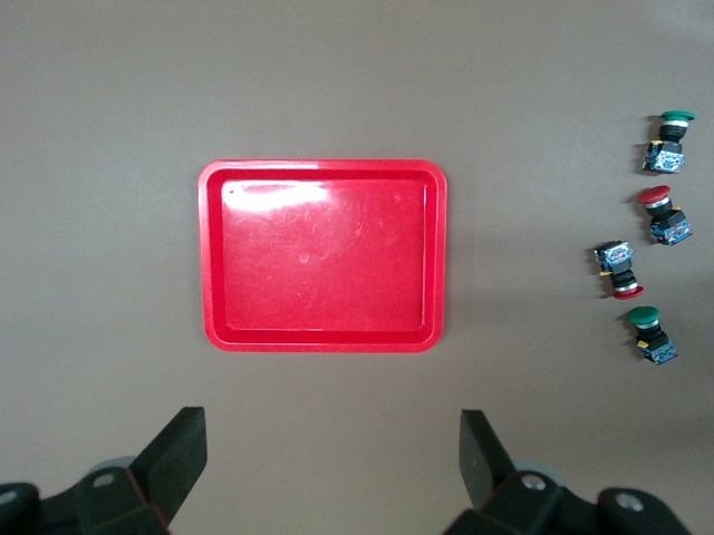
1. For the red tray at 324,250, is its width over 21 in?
nope
